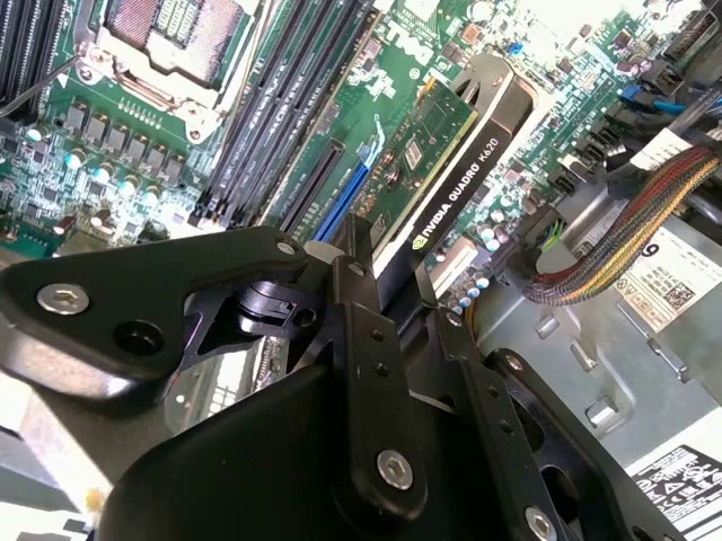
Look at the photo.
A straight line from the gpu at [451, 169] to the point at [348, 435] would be 0.089 metres long.
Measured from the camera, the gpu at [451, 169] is 0.131 metres away.
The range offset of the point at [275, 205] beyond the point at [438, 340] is 0.143 metres.
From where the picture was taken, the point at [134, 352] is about 0.066 metres away.
